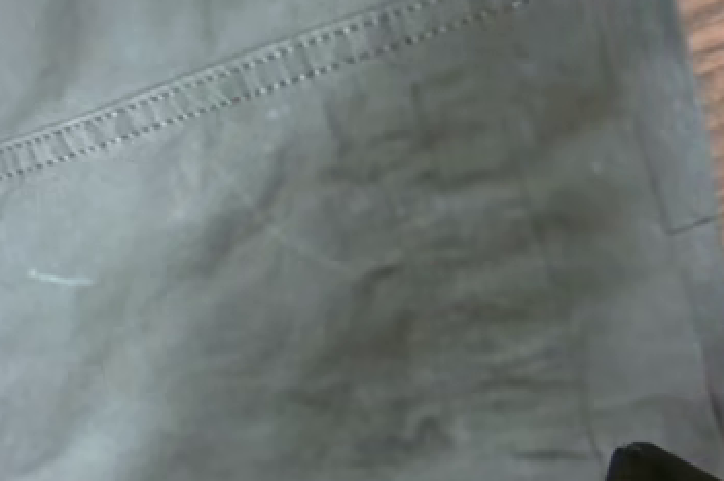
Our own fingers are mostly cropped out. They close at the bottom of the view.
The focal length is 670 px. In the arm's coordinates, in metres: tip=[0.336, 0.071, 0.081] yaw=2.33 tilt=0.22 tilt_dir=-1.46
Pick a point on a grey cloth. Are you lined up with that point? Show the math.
Grey cloth: at (295, 299)
Where the gripper would land: (353, 266)
Offset right in the picture ≈ -0.015 m
Offset up in the picture ≈ -0.010 m
Picture right, in the arm's axes = (cos(yaw), sin(yaw)) = (cos(2.33), sin(2.33)) = (-0.688, 0.725)
Picture up, in the arm's axes = (-sin(yaw), cos(yaw)) = (-0.725, -0.688)
Move = offset right × picture right + offset up × picture up = -0.015 × (-0.688, 0.725) + (-0.010) × (-0.725, -0.688) = (0.018, -0.004) m
Goal = tip + move = (0.336, 0.071) + (0.018, -0.004) = (0.354, 0.067) m
Length of the move = √(0.018² + (-0.004)²) = 0.018 m
Lined up (within 0.02 m)? 0.018 < 0.02, so yes
